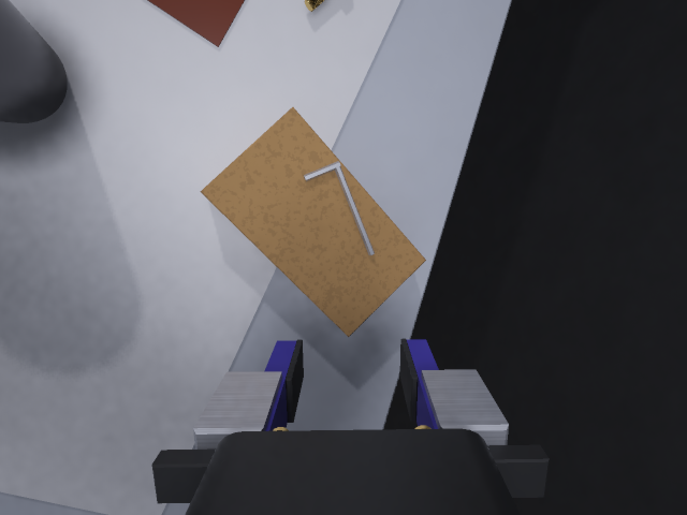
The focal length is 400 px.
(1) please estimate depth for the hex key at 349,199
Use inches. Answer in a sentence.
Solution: Along the camera's viewing axis, the hex key at 349,199 is 10.3 in out.
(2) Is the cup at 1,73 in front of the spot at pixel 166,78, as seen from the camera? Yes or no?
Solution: yes
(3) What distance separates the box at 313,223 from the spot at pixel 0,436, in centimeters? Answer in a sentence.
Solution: The direct distance between the box at 313,223 and the spot at pixel 0,436 works out to 24.9 cm.
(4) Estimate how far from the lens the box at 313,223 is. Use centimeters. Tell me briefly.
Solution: The depth of the box at 313,223 is 26.4 cm.
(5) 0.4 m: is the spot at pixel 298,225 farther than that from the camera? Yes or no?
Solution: no
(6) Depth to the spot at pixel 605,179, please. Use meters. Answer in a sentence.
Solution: From the lens, the spot at pixel 605,179 is about 0.536 m away.
